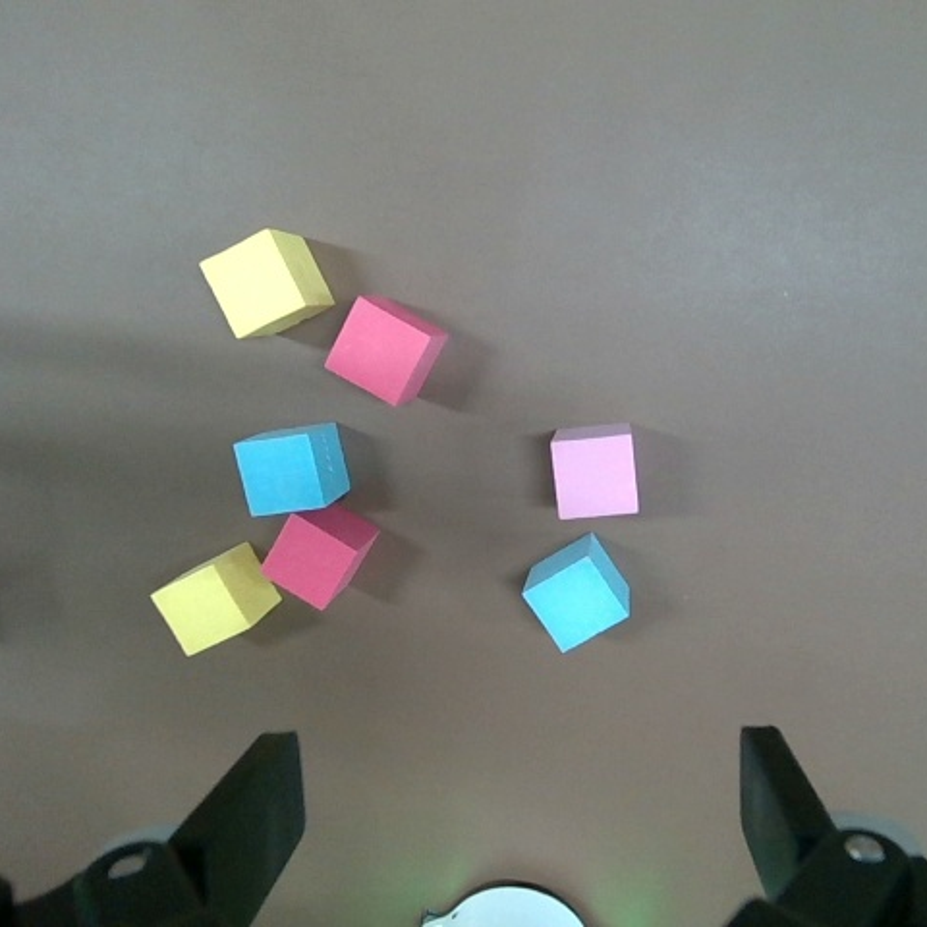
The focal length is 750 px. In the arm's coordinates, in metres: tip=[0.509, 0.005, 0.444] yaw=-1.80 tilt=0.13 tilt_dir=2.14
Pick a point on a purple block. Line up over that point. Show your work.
Purple block: at (591, 458)
Going straight down, the gripper lands at: (601, 435)
Offset right in the image ≈ -0.008 m
Offset up in the image ≈ -0.016 m
Image right, in the arm's axes = (cos(yaw), sin(yaw)) = (cos(-1.80), sin(-1.80)) = (-0.227, -0.974)
Image up, in the arm's axes = (-sin(yaw), cos(yaw)) = (0.974, -0.227)
Move = offset right * image right + offset up * image up = -0.008 * (-0.227, -0.974) + (-0.016) * (0.974, -0.227) = (-0.014, 0.011) m
New position = tip + move = (0.509, 0.005) + (-0.014, 0.011) = (0.495, 0.016) m
Distance to move = sqrt((-0.014)^2 + 0.011^2) = 0.018 m
Lined up to begin with (within 0.02 m)? 0.018 < 0.02, so yes
